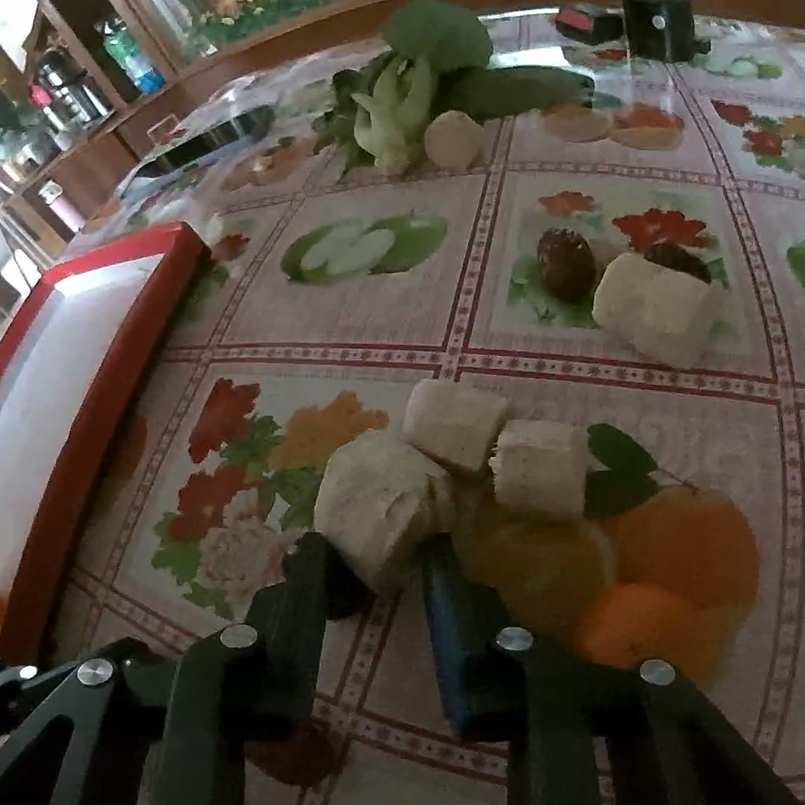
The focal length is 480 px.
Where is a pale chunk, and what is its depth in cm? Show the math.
Position in the image: (384, 497)
Edge pixels: (339, 553), (423, 455)
Size in the image = √((423 − 339)² + (553 − 455)²) = 129 px
Actual size ≈ 3.2 cm
Distance from the camera = focal length × actual size / size in the image = 480 × 3.2 / 129 = 11.9 cm
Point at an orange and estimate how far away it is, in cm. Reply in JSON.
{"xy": [634, 623], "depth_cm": 8.3}
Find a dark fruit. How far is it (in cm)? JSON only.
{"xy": [565, 259], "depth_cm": 14.8}
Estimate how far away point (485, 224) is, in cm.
19.3
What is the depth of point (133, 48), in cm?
91.7
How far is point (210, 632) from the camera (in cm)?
14.6
